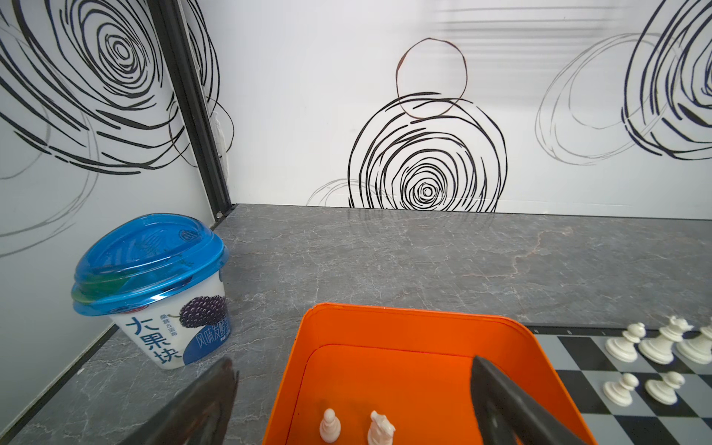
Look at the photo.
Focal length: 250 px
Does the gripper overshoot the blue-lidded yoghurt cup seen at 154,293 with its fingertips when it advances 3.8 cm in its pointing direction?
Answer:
Nope
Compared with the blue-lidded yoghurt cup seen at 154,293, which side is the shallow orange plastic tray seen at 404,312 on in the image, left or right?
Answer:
right
